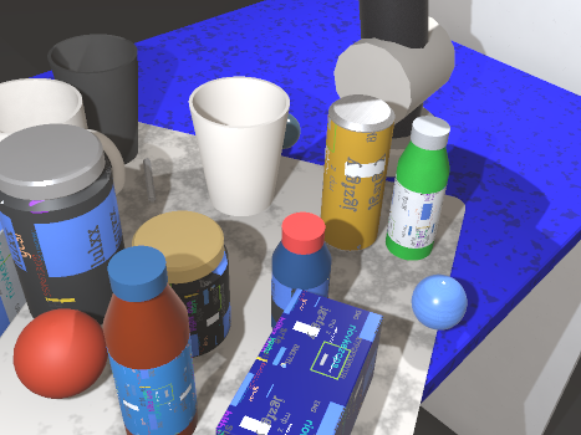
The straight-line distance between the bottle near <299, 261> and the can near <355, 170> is 10 cm.
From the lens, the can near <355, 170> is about 53 cm away.
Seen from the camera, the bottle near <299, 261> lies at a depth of 46 cm.
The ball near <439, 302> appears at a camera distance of 50 cm.
